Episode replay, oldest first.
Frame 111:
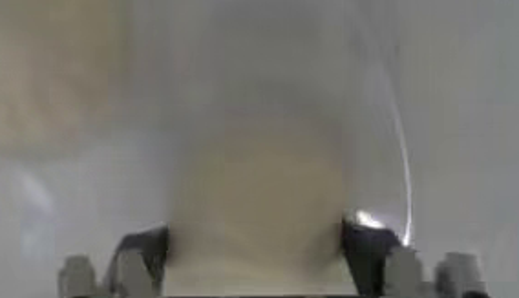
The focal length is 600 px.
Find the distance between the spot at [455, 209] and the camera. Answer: 28.2 cm
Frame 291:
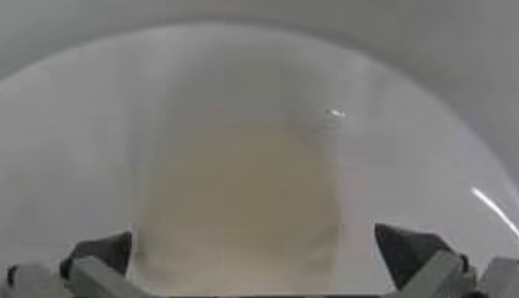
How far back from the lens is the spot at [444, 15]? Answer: 27.7 cm
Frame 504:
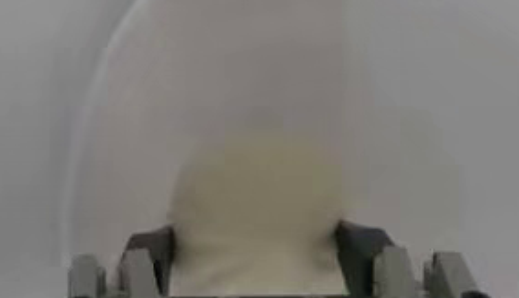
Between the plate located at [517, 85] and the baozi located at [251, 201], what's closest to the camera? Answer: the baozi
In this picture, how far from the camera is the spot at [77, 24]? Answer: 25.8 cm
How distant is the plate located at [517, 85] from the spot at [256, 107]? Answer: 12.8 cm
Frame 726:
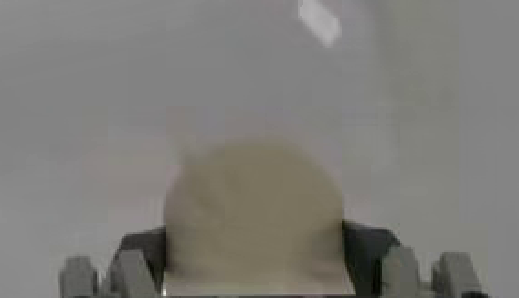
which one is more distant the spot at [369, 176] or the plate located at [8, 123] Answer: the spot at [369, 176]
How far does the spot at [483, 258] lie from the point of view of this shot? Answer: 44.5 cm
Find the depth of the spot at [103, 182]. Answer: 34.0 cm
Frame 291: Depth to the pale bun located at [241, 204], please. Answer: 24.5 cm
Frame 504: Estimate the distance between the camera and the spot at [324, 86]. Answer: 27.6 cm
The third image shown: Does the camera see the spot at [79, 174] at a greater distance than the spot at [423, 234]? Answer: no
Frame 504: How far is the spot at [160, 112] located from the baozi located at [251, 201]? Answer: 5.6 cm
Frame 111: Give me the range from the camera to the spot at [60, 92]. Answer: 21.9 cm
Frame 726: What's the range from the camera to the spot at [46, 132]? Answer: 32.6 cm
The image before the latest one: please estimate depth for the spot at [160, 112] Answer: 25.4 cm
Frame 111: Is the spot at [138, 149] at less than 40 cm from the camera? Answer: yes
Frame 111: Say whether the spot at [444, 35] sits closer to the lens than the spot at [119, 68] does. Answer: no
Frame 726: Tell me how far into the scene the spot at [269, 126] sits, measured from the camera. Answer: 37.2 cm
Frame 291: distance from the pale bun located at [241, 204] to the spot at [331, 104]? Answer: 5.3 cm
